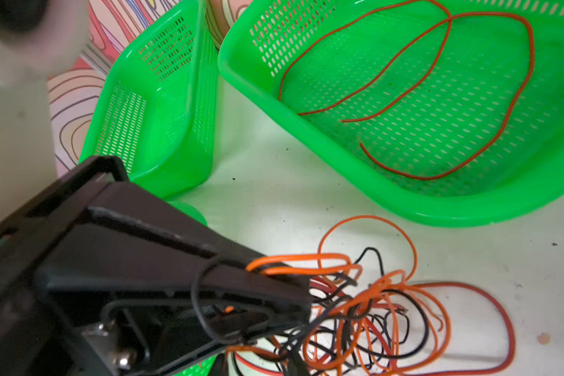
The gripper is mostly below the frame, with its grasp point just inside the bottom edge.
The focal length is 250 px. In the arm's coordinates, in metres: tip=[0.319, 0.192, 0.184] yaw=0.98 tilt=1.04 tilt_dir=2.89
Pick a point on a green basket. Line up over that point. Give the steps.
Green basket: pixel (441, 116)
Spot straight below the gripper: (343, 363)
Gap right in the picture ≈ 0.134 m
Gap up in the picture ≈ 0.207 m
Picture right, in the arm's axes = (cos(yaw), sin(yaw)) = (cos(0.98), sin(0.98)) = (0.557, 0.830)
Picture up, in the arm's axes = (-sin(yaw), cos(yaw)) = (-0.830, 0.557)
Move = gap right · picture right + gap up · picture up = 0.134 · (0.557, 0.830) + 0.207 · (-0.830, 0.557) = (-0.097, 0.227) m
New position = tip + move = (0.319, 0.192) + (-0.097, 0.227) = (0.222, 0.419) m
Length of the move = √((-0.097)² + 0.227²) = 0.247 m
Lined up before moving (within 0.02 m)? 0.247 ≥ 0.02, so no
